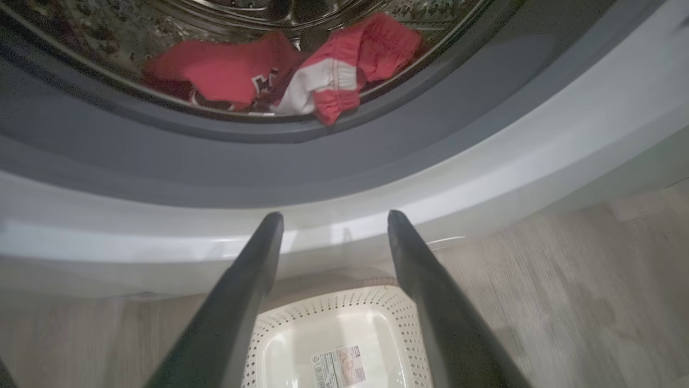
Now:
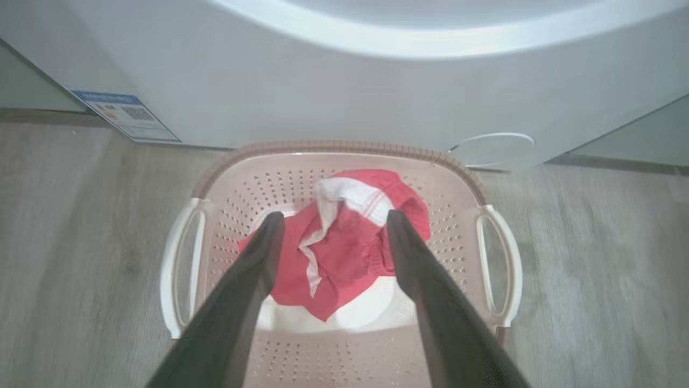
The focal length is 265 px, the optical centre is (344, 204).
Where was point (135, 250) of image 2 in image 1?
out of view
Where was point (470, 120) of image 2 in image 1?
hidden
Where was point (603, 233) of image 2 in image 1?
[560, 271]
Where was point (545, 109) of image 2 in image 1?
[465, 225]
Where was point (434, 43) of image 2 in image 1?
[366, 227]
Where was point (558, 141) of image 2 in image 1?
[490, 229]
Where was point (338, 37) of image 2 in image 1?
[299, 241]
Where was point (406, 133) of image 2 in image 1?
[369, 256]
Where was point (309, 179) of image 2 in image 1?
[301, 309]
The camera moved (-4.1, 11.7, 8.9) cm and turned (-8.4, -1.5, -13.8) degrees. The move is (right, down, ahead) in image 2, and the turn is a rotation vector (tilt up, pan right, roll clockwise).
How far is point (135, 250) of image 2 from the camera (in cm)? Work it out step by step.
Same point in image 1: out of view, so can't triangulate
Estimated depth ~ 38.5 cm
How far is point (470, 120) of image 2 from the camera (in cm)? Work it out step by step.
Same point in image 1: hidden, so can't triangulate
Estimated depth ~ 29.8 cm
